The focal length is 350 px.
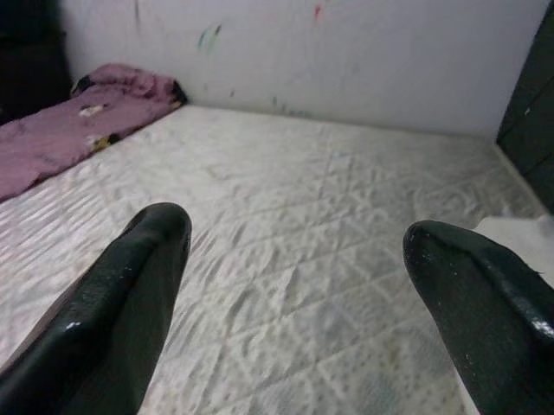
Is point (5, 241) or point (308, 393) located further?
point (5, 241)

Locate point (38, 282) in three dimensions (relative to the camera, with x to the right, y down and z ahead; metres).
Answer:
(-0.433, 0.135, 0.627)

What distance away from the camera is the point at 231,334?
54.8 cm

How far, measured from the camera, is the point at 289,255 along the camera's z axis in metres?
0.708

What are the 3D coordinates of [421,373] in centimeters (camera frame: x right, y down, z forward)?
(20.9, 24.3, 50.6)

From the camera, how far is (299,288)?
0.635 meters

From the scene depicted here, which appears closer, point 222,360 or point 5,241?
point 222,360

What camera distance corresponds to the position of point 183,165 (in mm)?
1027

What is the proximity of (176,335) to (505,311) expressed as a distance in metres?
0.550

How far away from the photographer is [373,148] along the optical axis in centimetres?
117.8

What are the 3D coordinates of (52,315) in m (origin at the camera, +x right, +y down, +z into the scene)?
(-0.038, 0.018, 0.059)

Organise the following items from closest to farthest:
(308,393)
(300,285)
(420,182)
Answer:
(308,393)
(300,285)
(420,182)

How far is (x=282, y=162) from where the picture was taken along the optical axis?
1.066 metres

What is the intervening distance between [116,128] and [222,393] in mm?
1005

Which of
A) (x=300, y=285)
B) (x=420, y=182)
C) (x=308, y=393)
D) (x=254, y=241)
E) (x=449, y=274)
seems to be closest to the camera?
(x=449, y=274)

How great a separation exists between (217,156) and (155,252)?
3.407 feet

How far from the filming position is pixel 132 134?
1218 mm

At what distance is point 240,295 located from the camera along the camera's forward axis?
615 mm

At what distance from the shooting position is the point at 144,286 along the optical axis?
0.070 m

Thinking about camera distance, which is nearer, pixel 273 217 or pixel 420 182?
pixel 273 217

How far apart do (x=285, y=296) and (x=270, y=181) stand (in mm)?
420

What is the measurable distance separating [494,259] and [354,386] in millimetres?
484

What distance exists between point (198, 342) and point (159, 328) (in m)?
0.494
